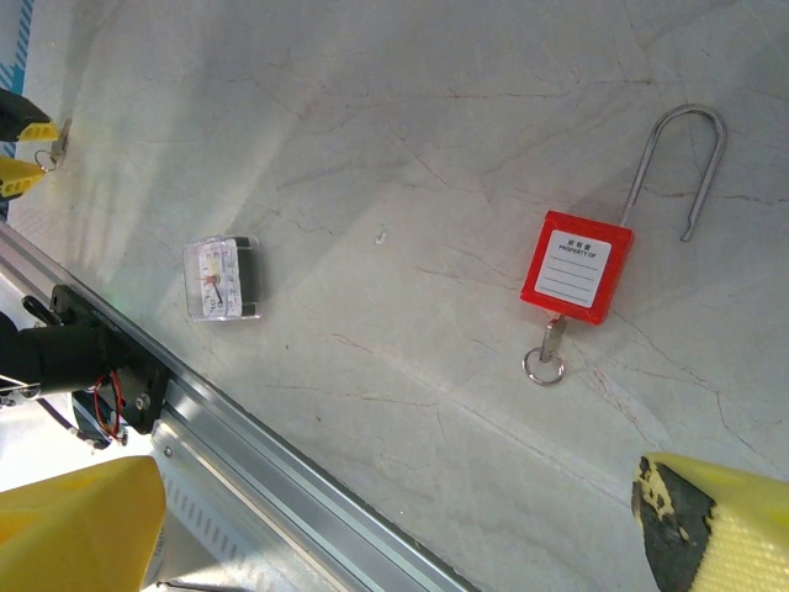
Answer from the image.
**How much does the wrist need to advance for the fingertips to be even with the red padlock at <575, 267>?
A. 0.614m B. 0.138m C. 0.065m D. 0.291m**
B.

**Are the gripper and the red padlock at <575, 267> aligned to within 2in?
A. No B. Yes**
A.

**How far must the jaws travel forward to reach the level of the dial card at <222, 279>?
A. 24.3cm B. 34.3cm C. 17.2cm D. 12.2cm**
A.

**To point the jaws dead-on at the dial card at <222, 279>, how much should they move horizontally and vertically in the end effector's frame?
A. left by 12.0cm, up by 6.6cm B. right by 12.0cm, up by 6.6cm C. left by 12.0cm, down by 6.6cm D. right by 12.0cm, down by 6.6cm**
C.

